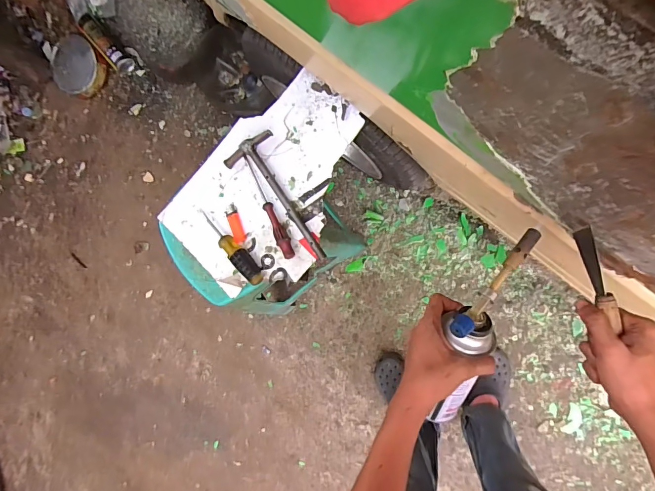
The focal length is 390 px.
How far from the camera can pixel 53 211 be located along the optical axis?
4.460ft

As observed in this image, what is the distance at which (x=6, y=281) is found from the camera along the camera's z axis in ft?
4.605

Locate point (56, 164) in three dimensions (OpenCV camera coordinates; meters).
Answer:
(-0.940, -0.280, 1.362)

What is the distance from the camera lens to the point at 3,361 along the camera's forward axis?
139.3cm

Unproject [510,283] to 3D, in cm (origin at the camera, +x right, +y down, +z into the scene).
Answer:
(49.9, 10.4, 107.2)

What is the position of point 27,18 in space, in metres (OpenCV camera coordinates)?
(-1.025, -0.776, 1.343)

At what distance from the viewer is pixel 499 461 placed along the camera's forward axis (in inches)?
30.85

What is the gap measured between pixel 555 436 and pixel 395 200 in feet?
2.509

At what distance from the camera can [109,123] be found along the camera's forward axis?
52.32 inches

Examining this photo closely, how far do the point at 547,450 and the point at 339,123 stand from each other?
1.017m

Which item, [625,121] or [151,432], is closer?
[625,121]

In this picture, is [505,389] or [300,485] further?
[300,485]

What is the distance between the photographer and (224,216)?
739 mm

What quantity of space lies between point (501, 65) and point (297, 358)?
41.30 inches

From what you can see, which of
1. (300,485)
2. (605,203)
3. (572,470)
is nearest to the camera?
(605,203)

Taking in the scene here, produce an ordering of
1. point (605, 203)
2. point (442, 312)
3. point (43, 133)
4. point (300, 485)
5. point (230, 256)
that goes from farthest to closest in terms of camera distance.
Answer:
1. point (43, 133)
2. point (300, 485)
3. point (230, 256)
4. point (442, 312)
5. point (605, 203)

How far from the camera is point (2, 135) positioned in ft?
4.561

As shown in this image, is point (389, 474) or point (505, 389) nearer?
point (389, 474)

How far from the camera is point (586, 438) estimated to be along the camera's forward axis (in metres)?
1.029

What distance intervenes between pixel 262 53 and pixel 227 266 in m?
0.414

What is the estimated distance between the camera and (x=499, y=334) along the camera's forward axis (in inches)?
42.31

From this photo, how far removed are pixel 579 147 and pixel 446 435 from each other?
1.015m

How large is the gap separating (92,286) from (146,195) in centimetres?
37.0
